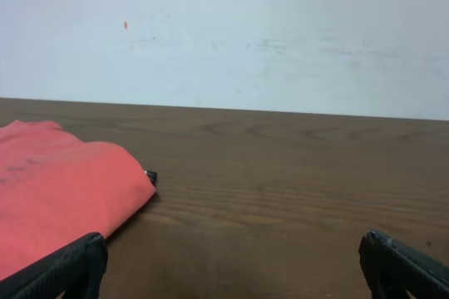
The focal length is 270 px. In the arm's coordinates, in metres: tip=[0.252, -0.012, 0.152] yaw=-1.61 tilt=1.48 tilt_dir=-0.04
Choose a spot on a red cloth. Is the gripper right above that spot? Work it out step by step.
Red cloth: pixel (58, 187)
Where the gripper would land: below the image
Offset right in the image ~ -0.172 m
Offset up in the image ~ 0.148 m
Image right, in the arm's axes = (cos(yaw), sin(yaw)) = (cos(-1.61), sin(-1.61)) = (-0.039, -0.999)
Image up, in the arm's axes = (-sin(yaw), cos(yaw)) = (0.999, -0.039)
Move = offset right * image right + offset up * image up = -0.172 * (-0.039, -0.999) + 0.148 * (0.999, -0.039) = (0.155, 0.166) m
Target = tip + move = (0.252, -0.012) + (0.155, 0.166) = (0.407, 0.154) m
Distance to move = sqrt(0.155**2 + 0.166**2) = 0.227 m
Lined up (within 0.02 m)? 0.227 >= 0.02, so no
